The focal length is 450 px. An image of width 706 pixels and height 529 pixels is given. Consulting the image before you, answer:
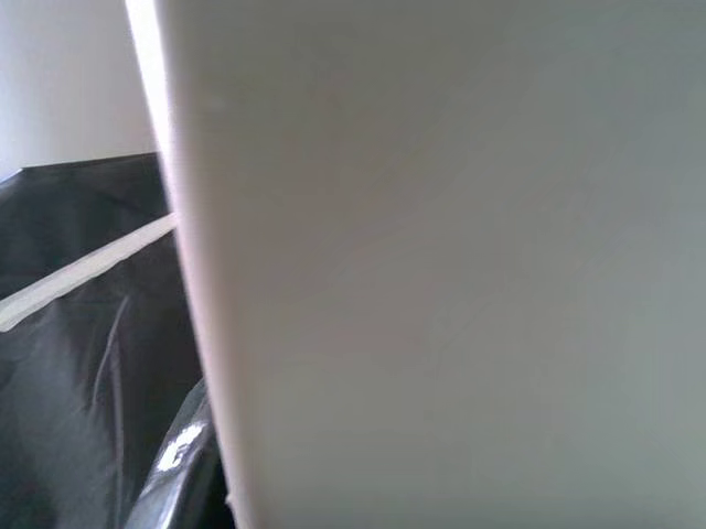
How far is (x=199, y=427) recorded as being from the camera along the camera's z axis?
62mm

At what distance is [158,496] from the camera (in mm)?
58

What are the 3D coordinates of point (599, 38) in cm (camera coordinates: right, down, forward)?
(2.4, -2.2, 4.4)

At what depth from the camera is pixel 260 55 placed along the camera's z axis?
49 millimetres

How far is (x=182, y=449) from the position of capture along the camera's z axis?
60mm

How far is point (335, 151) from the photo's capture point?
50mm

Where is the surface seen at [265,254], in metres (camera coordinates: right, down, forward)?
(-0.011, -0.001, 0.054)

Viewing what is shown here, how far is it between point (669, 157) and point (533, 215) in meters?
0.014

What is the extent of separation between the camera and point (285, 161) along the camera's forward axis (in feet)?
0.166

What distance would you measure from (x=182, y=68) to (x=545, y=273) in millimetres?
47

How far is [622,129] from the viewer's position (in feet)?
0.148

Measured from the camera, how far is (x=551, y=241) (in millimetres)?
49

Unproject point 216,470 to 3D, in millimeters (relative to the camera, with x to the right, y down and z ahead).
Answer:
(-19, 30, 62)

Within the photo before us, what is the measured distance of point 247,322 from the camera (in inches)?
2.22

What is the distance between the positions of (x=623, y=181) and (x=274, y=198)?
0.038 m

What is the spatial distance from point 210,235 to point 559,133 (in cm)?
4.1

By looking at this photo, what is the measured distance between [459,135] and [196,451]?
53 millimetres
